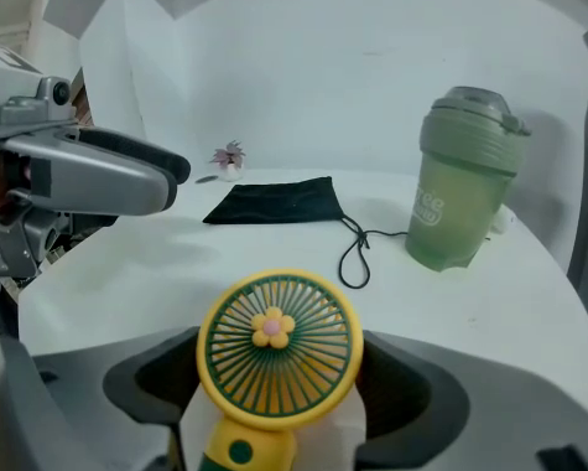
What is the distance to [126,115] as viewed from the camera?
0.385 meters

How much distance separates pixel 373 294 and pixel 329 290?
0.066 meters

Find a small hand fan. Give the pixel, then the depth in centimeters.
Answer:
[277, 348], 8.6 centimeters

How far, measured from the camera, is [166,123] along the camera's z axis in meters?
0.463

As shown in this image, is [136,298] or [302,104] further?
[302,104]

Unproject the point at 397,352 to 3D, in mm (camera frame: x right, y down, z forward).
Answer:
(47, 51, 69)

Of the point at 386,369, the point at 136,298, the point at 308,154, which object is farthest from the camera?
the point at 308,154

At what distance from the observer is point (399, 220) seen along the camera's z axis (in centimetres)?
23.6

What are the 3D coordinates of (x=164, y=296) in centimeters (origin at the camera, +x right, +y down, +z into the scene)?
(-12.4, 5.9, 15.1)

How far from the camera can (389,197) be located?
0.294m

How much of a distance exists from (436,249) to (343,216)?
0.388 feet

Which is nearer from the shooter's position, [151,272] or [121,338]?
[121,338]

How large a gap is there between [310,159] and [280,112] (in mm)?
159

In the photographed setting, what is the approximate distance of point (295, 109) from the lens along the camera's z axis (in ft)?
1.506

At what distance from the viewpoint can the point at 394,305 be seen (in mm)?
134

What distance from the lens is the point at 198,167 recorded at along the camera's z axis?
0.622 metres

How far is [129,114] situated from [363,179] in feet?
2.223

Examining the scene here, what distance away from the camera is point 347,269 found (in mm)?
171
